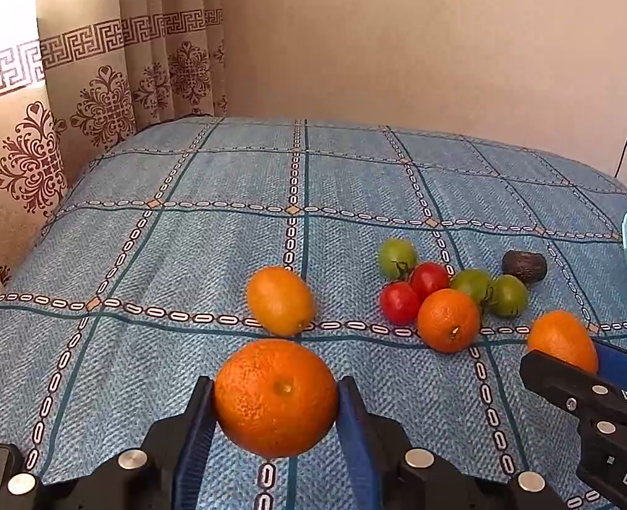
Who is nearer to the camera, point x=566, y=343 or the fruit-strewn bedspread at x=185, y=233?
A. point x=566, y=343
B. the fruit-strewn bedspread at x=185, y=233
A
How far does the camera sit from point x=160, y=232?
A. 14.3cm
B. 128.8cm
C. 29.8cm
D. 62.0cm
C
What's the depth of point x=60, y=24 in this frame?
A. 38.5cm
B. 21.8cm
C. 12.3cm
A
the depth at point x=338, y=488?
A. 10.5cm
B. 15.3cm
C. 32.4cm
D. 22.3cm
B
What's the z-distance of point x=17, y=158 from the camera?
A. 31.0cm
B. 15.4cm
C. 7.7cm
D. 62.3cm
A
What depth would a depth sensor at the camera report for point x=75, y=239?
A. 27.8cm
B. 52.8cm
A
